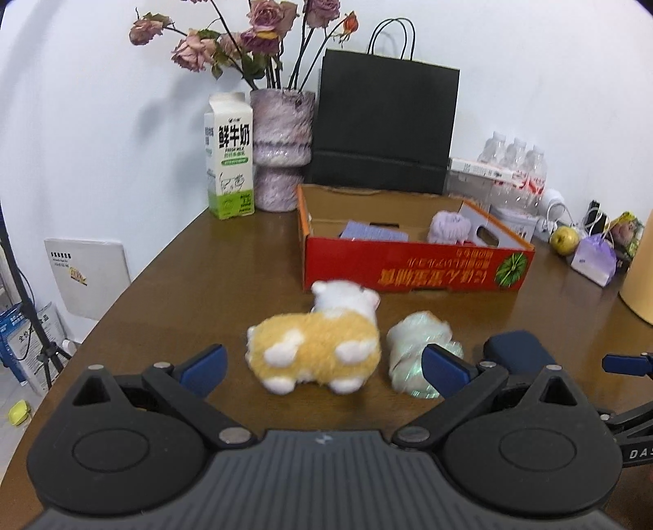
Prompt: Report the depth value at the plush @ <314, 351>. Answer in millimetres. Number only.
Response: 210

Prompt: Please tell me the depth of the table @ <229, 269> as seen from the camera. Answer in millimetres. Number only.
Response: 386

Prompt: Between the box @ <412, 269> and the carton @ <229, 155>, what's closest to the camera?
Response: box

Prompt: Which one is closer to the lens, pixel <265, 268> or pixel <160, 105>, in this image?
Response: pixel <265, 268>

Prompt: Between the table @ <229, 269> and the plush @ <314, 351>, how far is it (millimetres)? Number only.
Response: 221

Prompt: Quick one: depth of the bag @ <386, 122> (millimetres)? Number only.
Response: 496

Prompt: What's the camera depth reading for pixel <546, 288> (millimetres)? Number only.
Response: 410

